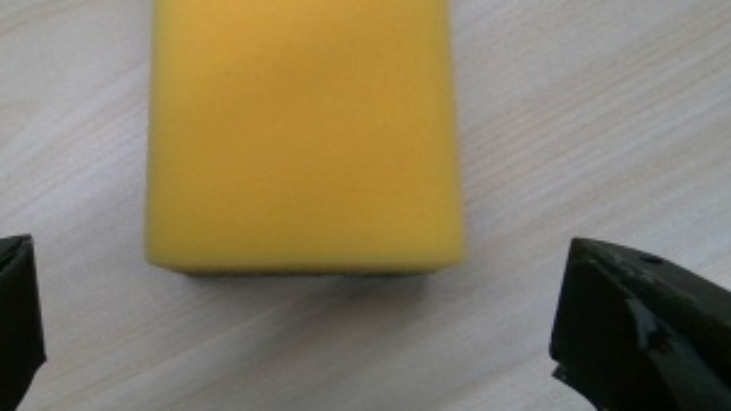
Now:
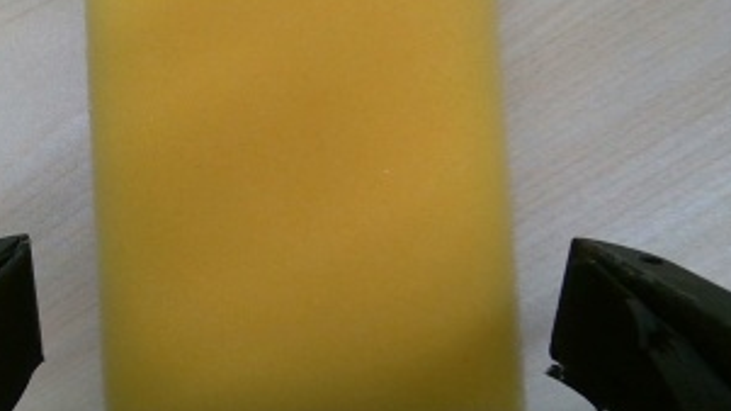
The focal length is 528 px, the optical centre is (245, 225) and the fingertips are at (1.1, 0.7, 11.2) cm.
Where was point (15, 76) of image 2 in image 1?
[90, 41]
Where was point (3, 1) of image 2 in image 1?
out of view
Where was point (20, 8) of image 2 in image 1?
out of view
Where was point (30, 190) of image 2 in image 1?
[93, 125]
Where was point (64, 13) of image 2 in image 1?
out of view
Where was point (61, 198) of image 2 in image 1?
[118, 130]
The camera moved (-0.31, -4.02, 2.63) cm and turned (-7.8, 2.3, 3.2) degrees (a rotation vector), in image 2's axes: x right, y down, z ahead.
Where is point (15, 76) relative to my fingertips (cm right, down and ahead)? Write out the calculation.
In image 1: (90, 41)
Lens distortion: small
Corrected for the turn = (90, 41) rotated by (7.8, -2.3, -3.2) degrees = (44, -37)
Parallax in y = -37 - 76 = -113 px
Pixels from centre = -37 - 225 = -262 px
Depth = (focal length * move down - pixels from centre * move ahead) / parallax = (528 * (-4.02) - (-262) * 2.63) / (-113) = (-2122.56 - (-689.06)) / (-113) = -1433.5 / (-113) = 12.7 cm
Right of the camera = (x - centre x) * depth / focal length = (15 - 245) * 12.7 / 528 = -5.5 cm
Down from the camera = (y - centre y) * depth / focal length = (76 - 225) * 12.7 / 528 = -3.6 cm
From the fingertips = (right, down, depth) - fingertips = (-5.5, -3.6, 12.7) - (1.1, 0.7, 11.2) = (-6.6, -4.3, 1.5) cm
Between the fingers? no
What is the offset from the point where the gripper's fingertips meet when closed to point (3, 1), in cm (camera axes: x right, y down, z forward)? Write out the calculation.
In image 1: out of view, so can't triangulate
Depth by eye ~ 12.7 cm
Right of the camera = (x - centre x) * depth / focal length = (3 - 245) * 12.7 / 528 = -5.8 cm
Down from the camera = (y - centre y) * depth / focal length = (1 - 225) * 12.7 / 528 = -5.4 cm
From the fingertips = (right, down, depth) - fingertips = (-5.8, -5.4, 12.7) - (1.1, 0.7, 11.2) = (-6.9, -6.1, 1.5) cm
Between the fingers? no
